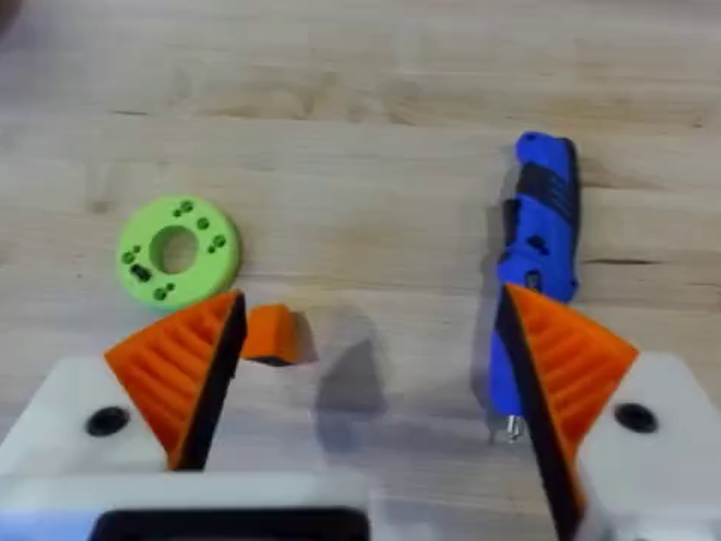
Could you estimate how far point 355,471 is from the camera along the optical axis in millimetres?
388

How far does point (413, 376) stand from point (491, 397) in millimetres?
60

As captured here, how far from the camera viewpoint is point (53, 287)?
42.8 centimetres

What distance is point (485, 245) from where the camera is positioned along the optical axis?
41.8 centimetres

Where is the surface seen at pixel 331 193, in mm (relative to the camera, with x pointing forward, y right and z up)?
(434, -23, 61)

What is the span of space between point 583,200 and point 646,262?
0.212 ft

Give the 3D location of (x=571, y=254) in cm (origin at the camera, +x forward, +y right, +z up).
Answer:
(37.9, 14.6, 1.1)

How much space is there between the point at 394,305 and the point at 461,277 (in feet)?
0.182

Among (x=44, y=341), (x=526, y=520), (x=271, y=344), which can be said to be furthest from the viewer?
(x=44, y=341)

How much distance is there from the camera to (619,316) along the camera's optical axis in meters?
0.402

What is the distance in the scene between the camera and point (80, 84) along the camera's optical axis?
466 millimetres

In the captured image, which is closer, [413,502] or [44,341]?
[413,502]

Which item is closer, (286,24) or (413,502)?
(413,502)

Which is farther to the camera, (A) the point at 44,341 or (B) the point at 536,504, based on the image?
(A) the point at 44,341

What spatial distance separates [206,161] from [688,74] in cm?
39.7

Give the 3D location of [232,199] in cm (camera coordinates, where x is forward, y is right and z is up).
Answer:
(43.7, -10.2, 5.7)

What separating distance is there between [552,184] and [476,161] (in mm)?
67

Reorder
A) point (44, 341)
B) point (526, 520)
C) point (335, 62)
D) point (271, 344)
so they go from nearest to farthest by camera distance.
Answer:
point (271, 344) < point (526, 520) < point (44, 341) < point (335, 62)

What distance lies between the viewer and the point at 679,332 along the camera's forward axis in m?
0.396

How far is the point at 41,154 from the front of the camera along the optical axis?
1.488 feet

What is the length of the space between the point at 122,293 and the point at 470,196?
0.280m

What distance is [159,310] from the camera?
16.46 inches

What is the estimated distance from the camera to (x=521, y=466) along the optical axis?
382mm
